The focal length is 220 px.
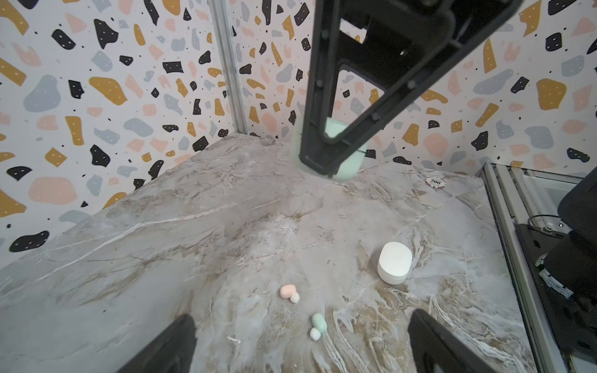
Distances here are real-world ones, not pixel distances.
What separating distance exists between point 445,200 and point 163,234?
54.2 cm

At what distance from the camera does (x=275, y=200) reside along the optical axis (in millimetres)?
456

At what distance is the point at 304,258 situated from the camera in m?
0.340

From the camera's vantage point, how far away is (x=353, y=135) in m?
0.095

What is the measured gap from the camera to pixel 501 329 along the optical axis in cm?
24.9

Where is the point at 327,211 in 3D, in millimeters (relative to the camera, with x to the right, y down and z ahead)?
(55, 47, 423)

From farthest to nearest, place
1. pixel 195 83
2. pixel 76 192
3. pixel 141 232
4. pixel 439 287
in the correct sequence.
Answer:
1. pixel 195 83
2. pixel 76 192
3. pixel 141 232
4. pixel 439 287

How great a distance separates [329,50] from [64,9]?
0.547 meters

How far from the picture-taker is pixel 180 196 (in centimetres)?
48.0

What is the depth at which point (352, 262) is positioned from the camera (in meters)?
0.330

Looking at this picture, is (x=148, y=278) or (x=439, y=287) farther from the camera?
(x=148, y=278)

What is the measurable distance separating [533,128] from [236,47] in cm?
77.6

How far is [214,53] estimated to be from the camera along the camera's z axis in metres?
0.665

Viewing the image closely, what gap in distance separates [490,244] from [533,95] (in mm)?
336

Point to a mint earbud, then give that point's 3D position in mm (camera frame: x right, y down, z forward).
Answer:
(319,323), at (24, 151, 250)

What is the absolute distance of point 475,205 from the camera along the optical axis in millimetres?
424

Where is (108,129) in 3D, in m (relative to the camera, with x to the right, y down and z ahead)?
(-0.394, -0.110, 0.469)

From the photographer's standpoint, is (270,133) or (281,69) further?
(270,133)

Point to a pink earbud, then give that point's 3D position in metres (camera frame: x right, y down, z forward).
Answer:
[285, 291], at (-0.017, 0.130, 0.285)
